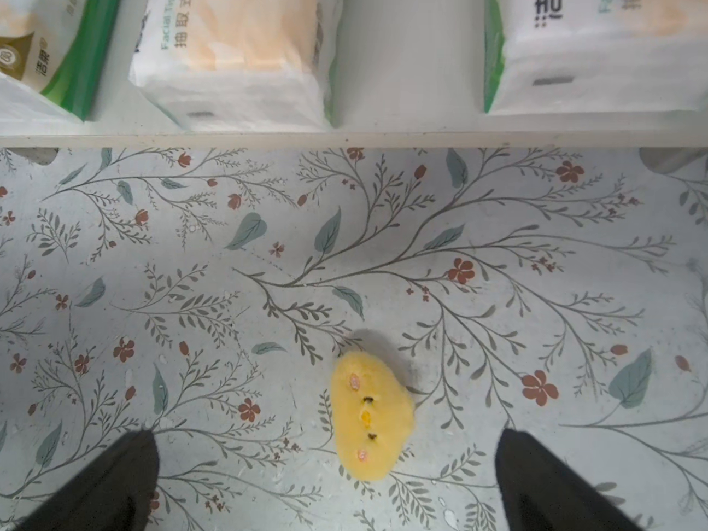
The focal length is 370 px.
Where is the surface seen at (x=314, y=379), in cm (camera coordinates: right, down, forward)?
(-2.7, 7.0, 24.5)

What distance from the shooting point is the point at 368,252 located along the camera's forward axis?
0.253 metres

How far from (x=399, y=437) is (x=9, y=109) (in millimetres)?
292

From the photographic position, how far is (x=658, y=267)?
9.15 inches

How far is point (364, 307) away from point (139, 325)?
0.554 ft

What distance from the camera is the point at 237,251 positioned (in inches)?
10.39

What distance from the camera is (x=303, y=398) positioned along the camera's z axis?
0.801 feet

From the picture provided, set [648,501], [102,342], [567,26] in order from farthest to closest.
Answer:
[102,342]
[648,501]
[567,26]

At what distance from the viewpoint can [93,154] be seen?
0.953 ft

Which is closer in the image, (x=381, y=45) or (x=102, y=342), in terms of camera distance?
(x=381, y=45)

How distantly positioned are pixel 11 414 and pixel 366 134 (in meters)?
0.327

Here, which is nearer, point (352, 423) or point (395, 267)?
point (352, 423)

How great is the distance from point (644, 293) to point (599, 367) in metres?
0.049

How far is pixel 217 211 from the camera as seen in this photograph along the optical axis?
0.887ft

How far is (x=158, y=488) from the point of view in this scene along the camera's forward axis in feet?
0.807

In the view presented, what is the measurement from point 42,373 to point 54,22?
0.232 metres

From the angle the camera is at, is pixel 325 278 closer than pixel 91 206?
Yes

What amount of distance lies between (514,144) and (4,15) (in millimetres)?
270

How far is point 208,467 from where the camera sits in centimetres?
24.5

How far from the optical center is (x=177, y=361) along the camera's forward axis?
257 millimetres

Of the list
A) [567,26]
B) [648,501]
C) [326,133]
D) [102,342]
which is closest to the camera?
[567,26]

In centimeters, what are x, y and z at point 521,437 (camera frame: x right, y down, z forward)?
(4.2, 4.0, 9.9)

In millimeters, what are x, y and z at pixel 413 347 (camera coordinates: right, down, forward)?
(37, 48, 241)
